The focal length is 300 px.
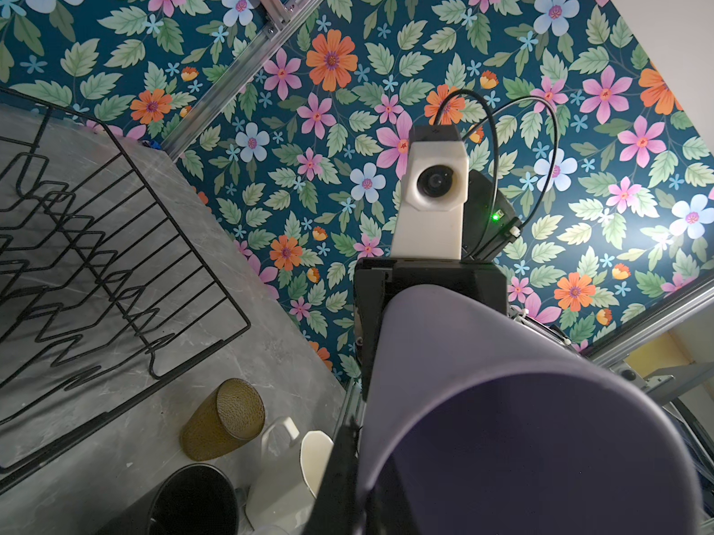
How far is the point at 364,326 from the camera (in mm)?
191

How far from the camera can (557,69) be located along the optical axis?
63.7cm

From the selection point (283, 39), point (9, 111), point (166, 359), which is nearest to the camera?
point (166, 359)

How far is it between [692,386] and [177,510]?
83.4 cm

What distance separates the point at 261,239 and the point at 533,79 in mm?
727

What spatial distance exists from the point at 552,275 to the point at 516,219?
0.530m

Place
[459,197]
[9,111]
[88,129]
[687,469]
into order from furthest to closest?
[88,129], [9,111], [459,197], [687,469]

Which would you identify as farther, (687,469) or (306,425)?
(306,425)

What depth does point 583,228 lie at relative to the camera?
26.65 inches

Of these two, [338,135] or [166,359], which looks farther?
[338,135]

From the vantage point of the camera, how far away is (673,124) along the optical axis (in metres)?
0.618

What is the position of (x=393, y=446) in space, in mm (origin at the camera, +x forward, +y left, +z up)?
(64, -8, -36)

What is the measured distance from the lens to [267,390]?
21.27 inches

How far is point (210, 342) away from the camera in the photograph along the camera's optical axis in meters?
0.500

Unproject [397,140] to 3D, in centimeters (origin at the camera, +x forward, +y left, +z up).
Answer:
(71.3, -9.5, 28.0)

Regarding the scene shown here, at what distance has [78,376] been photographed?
0.896 ft

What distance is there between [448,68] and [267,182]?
0.495m

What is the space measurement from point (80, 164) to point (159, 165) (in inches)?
7.63

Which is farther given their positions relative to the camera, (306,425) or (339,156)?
(339,156)

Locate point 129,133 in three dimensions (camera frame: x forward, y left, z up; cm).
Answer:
(66.8, 49.4, 27.3)

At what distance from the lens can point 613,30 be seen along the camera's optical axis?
2.002 ft

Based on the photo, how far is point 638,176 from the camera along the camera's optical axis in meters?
0.643

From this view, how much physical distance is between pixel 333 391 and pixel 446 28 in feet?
2.648
